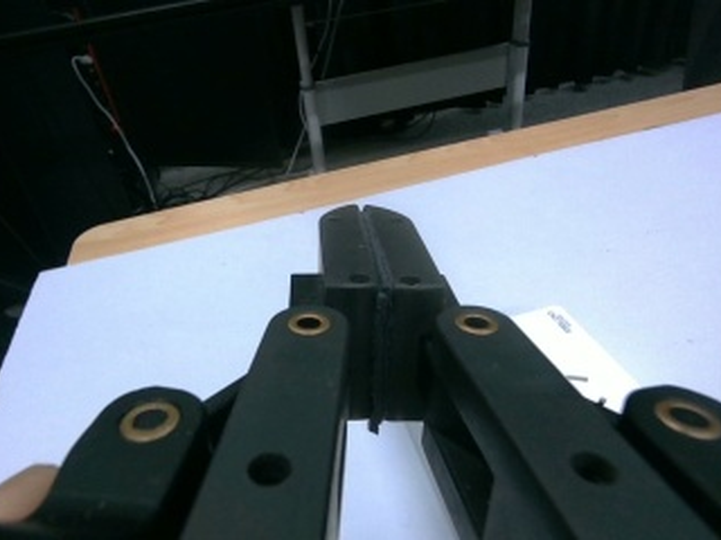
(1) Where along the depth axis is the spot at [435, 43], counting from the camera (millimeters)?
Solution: 2055 mm.
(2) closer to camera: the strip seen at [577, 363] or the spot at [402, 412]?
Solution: The spot at [402, 412].
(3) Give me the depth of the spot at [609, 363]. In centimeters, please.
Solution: 21.2 cm.
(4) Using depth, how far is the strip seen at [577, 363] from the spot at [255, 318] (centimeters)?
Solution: 17.2 cm.
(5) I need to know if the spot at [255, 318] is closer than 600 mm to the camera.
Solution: Yes.
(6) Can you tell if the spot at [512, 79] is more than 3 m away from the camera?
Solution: No.
